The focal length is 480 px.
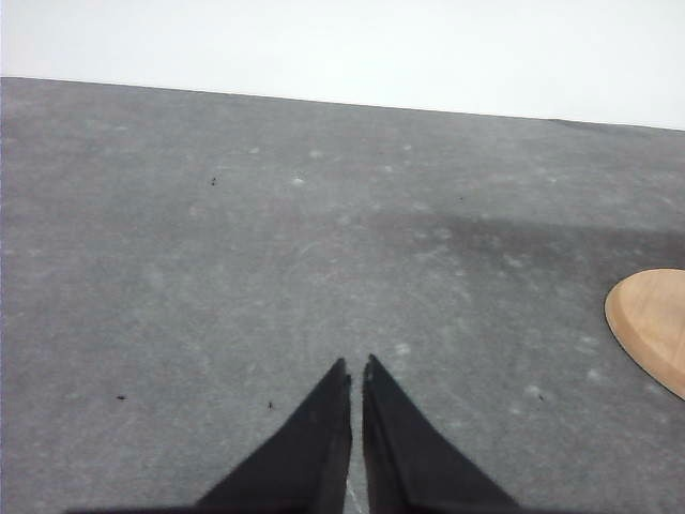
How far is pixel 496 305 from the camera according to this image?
1.118 ft

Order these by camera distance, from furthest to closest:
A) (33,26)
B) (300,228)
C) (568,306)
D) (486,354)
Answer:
(33,26), (300,228), (568,306), (486,354)

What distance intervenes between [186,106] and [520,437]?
0.56 m

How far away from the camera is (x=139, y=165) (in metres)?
0.47

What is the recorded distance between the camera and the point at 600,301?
358 millimetres

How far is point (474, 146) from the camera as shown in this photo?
0.61 m

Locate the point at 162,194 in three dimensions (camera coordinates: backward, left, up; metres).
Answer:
(-0.425, 0.169, 0.054)

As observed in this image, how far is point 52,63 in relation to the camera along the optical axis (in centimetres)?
65.9

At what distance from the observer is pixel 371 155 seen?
1.815 feet

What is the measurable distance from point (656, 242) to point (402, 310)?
0.899 feet

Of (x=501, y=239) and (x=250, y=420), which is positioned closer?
(x=250, y=420)

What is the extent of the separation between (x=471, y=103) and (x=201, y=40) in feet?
1.28

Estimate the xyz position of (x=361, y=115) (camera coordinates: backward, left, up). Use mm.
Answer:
(-673, -6, 196)

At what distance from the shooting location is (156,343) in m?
0.28

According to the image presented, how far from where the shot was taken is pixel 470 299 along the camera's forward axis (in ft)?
1.13

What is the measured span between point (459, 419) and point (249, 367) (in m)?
0.12

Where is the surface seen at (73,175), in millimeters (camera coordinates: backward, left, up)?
(-438, 254, 73)

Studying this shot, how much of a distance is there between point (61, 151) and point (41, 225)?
5.78 inches

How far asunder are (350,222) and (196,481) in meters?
0.25

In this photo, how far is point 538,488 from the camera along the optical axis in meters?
0.23

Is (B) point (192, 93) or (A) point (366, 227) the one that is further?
(B) point (192, 93)

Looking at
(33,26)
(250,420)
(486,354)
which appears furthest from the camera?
(33,26)

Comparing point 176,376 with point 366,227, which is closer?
point 176,376
